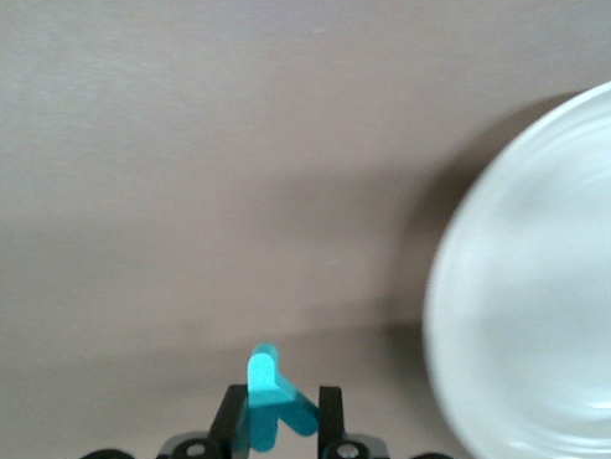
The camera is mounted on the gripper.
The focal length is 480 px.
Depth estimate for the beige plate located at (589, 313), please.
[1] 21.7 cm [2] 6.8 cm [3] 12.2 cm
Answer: 1
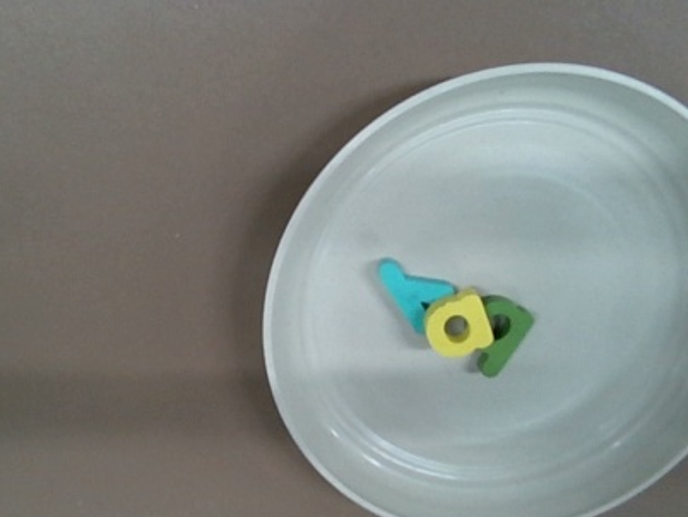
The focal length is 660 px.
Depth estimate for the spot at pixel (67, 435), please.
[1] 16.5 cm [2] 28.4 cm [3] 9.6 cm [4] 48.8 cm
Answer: 2
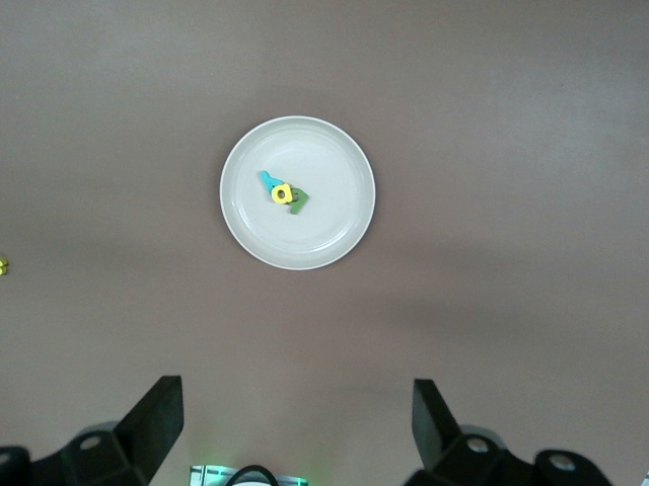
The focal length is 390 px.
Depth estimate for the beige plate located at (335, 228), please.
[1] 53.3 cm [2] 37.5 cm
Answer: 1
